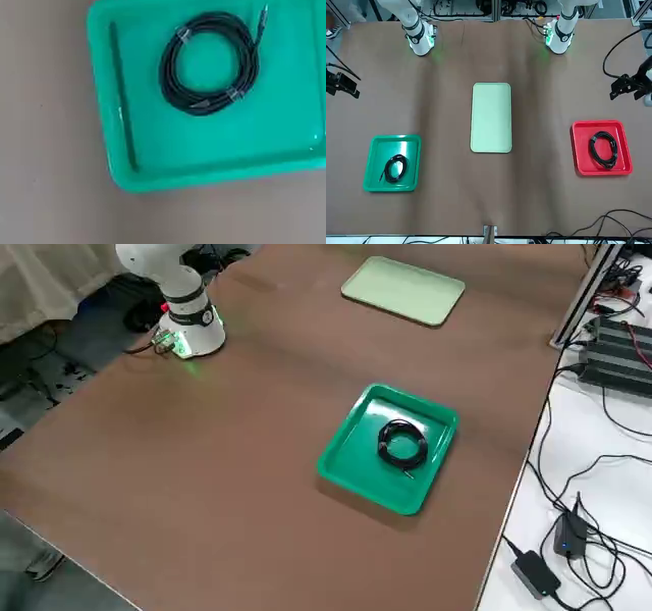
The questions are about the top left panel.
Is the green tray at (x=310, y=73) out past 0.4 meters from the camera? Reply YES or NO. YES
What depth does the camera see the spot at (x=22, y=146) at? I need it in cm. approximately 64.2 centimeters
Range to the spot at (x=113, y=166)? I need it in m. approximately 0.609 meters
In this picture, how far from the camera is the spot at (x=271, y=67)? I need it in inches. approximately 24.6 inches
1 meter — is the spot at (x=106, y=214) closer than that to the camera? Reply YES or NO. YES
